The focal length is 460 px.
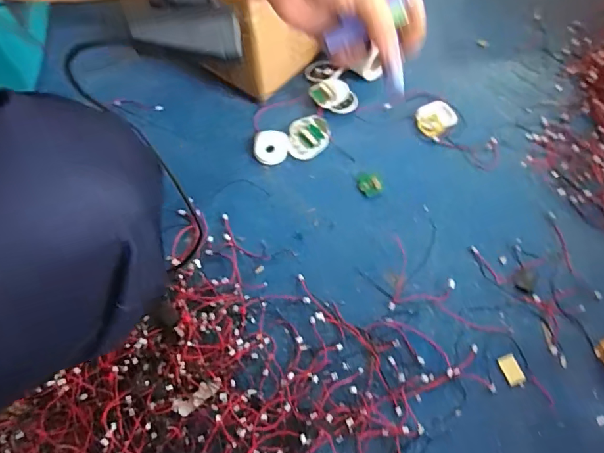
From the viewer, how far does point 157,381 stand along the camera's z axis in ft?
1.708

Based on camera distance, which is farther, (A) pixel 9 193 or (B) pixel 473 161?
(B) pixel 473 161

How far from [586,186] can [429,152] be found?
0.736ft

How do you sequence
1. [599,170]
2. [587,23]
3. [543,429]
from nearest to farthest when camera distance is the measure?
[543,429]
[599,170]
[587,23]

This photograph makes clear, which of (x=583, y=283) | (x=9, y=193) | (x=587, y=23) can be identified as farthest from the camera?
(x=587, y=23)

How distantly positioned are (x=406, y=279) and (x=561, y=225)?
0.237 meters

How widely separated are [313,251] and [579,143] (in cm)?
43.5

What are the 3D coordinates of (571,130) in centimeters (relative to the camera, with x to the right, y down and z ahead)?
(41.6, -14.7, 71.1)

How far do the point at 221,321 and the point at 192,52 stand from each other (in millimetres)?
353

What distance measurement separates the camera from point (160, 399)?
522 mm

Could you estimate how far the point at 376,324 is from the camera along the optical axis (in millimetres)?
573

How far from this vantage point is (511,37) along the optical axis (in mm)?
823

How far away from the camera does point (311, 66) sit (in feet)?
2.638

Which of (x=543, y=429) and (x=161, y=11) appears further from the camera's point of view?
(x=543, y=429)

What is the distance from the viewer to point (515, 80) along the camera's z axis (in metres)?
0.773

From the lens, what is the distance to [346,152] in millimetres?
706

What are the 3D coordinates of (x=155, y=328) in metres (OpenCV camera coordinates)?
(-0.179, 0.125, 0.563)

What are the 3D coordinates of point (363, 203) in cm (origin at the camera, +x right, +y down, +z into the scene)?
(8.7, -3.2, 65.8)

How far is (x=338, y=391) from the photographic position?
52.0cm

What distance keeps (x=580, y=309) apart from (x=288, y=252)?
37.8 centimetres

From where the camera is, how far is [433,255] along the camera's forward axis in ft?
2.005

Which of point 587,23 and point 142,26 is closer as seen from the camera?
point 142,26

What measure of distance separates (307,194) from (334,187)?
4.1 cm
